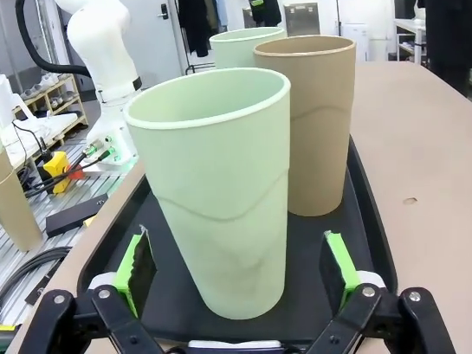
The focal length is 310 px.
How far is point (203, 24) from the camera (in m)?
3.586
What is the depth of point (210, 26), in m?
3.590
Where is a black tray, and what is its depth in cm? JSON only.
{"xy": [373, 234], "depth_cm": 24.7}
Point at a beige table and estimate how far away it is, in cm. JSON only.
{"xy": [438, 164], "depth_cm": 33.3}
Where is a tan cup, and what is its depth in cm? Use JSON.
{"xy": [313, 120], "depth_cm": 23.6}
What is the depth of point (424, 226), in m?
0.254
